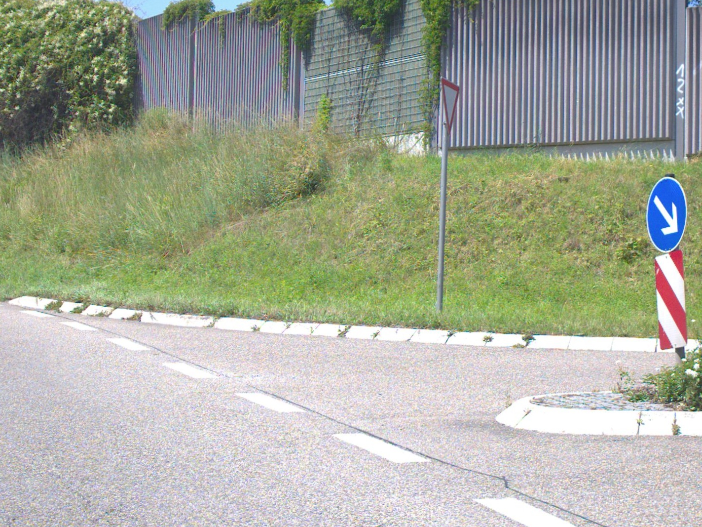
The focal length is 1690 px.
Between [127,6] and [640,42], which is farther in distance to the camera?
[127,6]

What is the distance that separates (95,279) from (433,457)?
1719 centimetres

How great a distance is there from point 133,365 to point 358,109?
19283 millimetres

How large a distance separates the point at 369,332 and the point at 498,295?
4394mm

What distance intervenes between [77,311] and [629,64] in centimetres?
1197

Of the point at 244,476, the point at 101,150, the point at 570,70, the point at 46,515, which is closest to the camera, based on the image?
the point at 46,515

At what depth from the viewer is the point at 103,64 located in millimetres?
43665

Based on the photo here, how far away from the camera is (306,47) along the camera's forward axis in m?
37.6

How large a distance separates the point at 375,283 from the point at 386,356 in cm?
898

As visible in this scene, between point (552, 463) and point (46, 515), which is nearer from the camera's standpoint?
point (46, 515)

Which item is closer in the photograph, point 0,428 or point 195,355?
point 0,428

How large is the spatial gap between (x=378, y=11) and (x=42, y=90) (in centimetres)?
1288

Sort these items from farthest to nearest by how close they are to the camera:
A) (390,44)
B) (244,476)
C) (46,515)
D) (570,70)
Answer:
(390,44) → (570,70) → (244,476) → (46,515)

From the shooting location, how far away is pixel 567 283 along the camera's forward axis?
25.2 metres

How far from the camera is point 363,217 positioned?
29.8 m

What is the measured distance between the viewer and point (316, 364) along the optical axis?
17178 mm

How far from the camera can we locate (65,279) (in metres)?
28.4

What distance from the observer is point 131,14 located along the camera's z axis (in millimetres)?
44296

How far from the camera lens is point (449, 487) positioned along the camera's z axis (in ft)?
32.1

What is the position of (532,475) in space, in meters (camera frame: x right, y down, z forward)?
(1.11, 1.29, 10.35)

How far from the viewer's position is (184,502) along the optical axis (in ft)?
30.3

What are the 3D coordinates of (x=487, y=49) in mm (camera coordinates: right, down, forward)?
(2637, -4100, 32550)

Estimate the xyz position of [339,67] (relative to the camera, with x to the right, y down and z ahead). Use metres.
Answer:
(-0.26, -4.19, 36.53)
